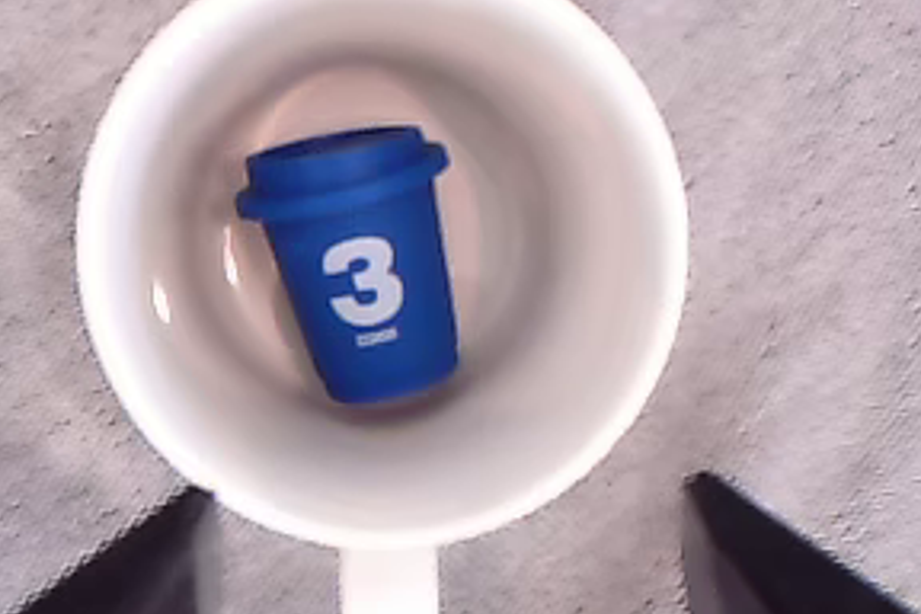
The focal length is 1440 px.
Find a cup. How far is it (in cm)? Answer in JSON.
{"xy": [366, 30], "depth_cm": 22.4}
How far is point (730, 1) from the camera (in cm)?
28.0
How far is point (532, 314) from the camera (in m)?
0.240
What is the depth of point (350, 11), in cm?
21.7
